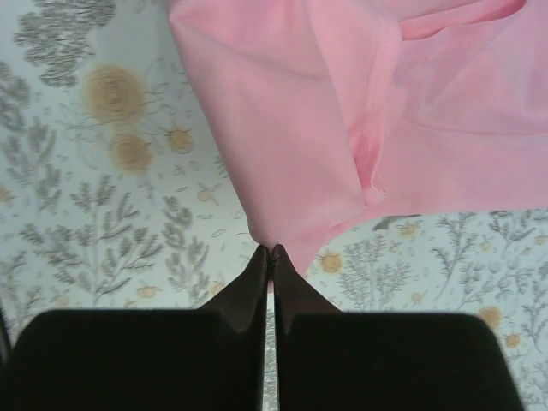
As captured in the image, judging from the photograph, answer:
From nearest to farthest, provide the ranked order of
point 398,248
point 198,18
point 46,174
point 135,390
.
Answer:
point 135,390 < point 198,18 < point 46,174 < point 398,248

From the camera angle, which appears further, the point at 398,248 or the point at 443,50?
the point at 398,248

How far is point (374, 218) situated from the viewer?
31.1 centimetres

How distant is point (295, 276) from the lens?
0.339 feet

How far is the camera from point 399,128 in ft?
0.907

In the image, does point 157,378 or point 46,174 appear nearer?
point 157,378

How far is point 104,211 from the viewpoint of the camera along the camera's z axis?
0.865 feet

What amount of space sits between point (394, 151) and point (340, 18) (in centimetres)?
11.3

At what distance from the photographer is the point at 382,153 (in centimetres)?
28.1

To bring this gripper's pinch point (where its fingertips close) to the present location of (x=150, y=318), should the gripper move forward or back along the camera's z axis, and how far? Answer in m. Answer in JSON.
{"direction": "back", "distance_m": 0.116}

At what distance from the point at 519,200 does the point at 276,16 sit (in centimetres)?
28.4

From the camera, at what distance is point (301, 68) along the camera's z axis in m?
0.228

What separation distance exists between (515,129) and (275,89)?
223mm

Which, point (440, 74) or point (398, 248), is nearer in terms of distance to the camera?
point (440, 74)

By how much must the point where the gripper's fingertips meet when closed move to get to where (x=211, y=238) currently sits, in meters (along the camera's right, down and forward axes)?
(-0.053, 0.006, 0.138)

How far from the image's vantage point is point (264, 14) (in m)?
0.215

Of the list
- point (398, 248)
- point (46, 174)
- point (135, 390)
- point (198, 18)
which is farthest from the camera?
point (398, 248)

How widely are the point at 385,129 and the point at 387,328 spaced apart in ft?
0.873

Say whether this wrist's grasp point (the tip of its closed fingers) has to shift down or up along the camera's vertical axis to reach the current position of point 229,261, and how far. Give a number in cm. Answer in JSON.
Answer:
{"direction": "down", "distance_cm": 2.7}

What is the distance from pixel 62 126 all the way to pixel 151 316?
260mm

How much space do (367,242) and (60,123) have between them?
0.271 metres

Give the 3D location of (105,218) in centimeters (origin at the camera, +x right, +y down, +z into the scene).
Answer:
(-13.4, 0.8, 26.6)

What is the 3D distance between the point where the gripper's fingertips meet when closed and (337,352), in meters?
0.118

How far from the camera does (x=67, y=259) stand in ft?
0.884

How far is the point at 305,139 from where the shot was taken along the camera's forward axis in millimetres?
228

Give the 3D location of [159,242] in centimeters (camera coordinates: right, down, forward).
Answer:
(-9.5, 2.8, 28.0)

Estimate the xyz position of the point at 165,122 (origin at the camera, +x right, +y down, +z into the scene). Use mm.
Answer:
(-82, -65, 253)
